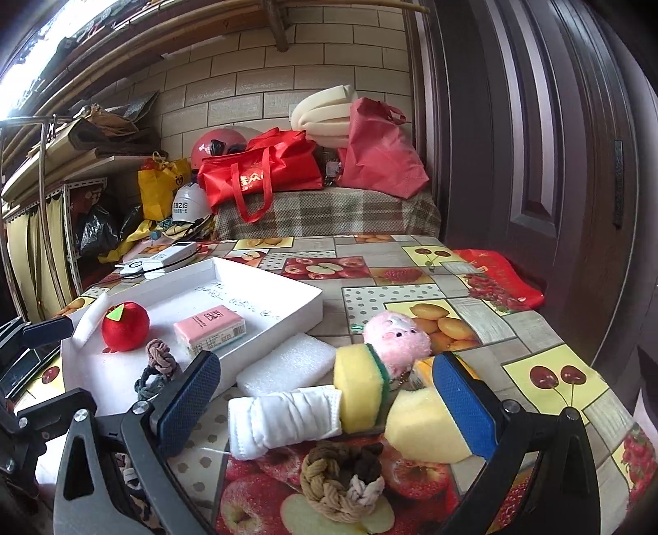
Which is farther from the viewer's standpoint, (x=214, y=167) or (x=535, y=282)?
(x=214, y=167)

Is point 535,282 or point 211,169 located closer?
point 535,282

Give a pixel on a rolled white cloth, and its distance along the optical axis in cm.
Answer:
(284, 416), 14.8 cm

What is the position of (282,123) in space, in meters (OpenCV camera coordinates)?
(-0.190, -0.685, 0.956)

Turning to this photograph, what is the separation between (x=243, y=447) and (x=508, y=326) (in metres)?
0.329

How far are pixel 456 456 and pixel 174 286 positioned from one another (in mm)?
439

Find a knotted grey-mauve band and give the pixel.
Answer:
[158, 362]

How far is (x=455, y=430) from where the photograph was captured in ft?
0.379

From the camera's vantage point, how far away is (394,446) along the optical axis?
13.8 cm

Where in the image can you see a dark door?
(535, 165)

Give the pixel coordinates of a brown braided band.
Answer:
[336,478]

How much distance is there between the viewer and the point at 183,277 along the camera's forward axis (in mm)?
388

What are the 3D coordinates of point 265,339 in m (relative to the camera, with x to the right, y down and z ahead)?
(-0.057, 0.057, 0.230)

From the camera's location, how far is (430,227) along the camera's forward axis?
2.473 feet

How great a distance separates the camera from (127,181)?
934 millimetres

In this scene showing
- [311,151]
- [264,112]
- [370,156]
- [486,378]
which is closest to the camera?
[486,378]

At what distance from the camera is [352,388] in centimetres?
15.5

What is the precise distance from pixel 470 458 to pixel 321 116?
91.0 cm

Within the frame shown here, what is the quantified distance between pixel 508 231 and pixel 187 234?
1091mm

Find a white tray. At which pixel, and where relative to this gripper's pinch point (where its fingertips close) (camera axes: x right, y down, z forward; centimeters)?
[267, 280], offset (-8.4, -3.5, 22.5)

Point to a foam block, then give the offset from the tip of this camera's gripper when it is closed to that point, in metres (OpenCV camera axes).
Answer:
[284,364], offset (-0.038, 0.040, 0.088)

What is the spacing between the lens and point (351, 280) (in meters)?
0.431

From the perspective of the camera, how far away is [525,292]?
529 millimetres
